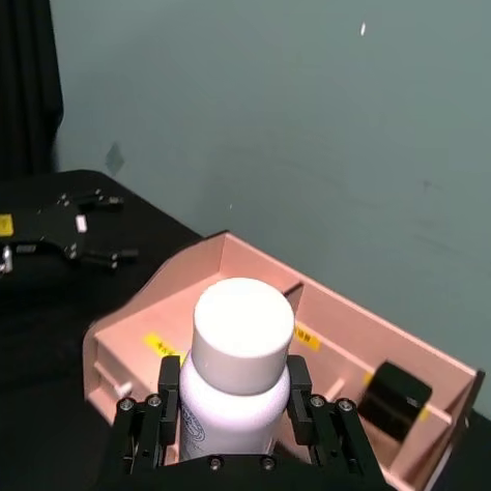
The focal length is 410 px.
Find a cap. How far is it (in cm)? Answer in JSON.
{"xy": [242, 317], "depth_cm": 13.2}
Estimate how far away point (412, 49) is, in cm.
42.6
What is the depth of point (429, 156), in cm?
44.4
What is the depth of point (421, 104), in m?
0.44
